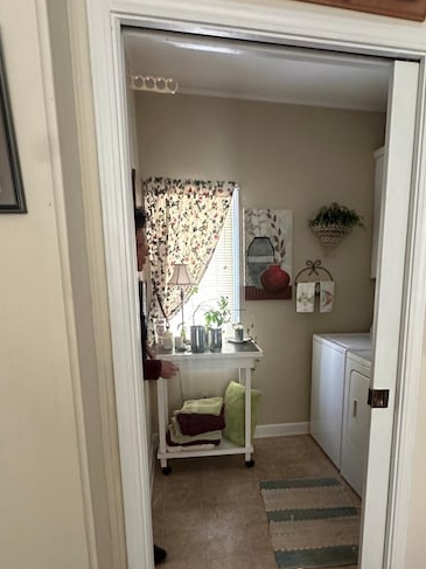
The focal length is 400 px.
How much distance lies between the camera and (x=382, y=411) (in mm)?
1287

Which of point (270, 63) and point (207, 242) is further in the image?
point (207, 242)

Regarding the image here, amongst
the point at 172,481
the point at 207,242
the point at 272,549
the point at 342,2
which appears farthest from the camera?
the point at 207,242

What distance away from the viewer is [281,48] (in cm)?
127

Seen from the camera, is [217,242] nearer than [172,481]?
No

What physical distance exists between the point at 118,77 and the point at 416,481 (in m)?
1.57

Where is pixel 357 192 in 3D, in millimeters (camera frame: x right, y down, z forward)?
(1174, -700, 3247)

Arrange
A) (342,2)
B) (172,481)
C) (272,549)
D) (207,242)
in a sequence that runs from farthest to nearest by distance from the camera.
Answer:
(207,242) → (172,481) → (272,549) → (342,2)

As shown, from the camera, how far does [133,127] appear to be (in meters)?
2.85

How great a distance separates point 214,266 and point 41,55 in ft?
7.57

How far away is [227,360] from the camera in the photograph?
267 centimetres

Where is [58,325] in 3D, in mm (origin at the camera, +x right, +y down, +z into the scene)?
(-343, 105, 953)

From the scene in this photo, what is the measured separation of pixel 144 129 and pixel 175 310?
1.28 m

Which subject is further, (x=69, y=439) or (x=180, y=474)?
(x=180, y=474)

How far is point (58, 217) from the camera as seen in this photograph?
95 centimetres

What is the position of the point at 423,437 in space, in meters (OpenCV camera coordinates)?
(0.75, 0.55, 1.28)

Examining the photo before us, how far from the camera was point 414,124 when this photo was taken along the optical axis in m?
1.24

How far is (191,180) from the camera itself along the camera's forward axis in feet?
10.2

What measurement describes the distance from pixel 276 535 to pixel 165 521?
638 mm

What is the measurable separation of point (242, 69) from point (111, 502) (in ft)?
8.27

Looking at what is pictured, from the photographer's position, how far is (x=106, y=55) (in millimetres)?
1150

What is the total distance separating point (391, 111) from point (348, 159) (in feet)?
6.86

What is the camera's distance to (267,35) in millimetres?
1204
